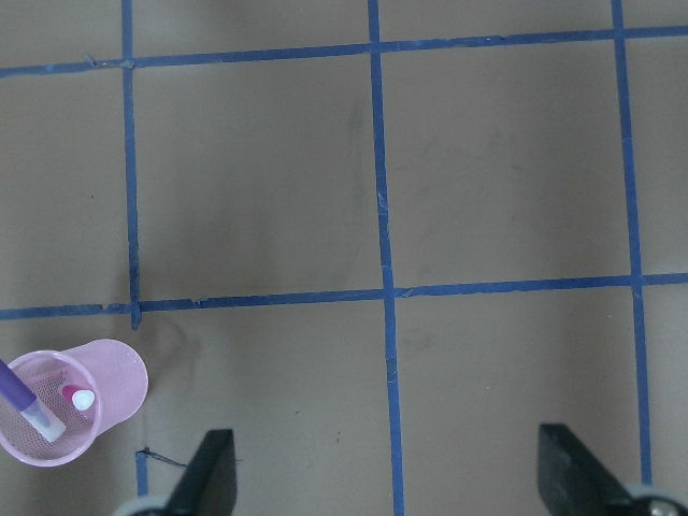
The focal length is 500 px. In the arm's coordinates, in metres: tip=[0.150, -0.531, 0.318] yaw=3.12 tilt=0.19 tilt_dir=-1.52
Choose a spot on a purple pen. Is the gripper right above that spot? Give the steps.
Purple pen: pixel (15, 391)
Where the gripper would land: (365, 344)
Gap right in the image ≈ -0.254 m
Gap up in the image ≈ -0.015 m
Image right, in the arm's axes = (cos(yaw), sin(yaw)) = (cos(3.12), sin(3.12)) = (-1.000, 0.022)
Image up, in the arm's axes = (-sin(yaw), cos(yaw)) = (-0.022, -1.000)
Move = gap right * image right + gap up * image up = -0.254 * (-1.000, 0.022) + (-0.015) * (-0.022, -1.000) = (0.254, 0.009) m
Goal = tip + move = (0.150, -0.531) + (0.254, 0.009) = (0.404, -0.522) m
Distance to move = sqrt(0.254^2 + 0.009^2) = 0.254 m
Lined up (within 0.02 m)? 0.254 >= 0.02, so no
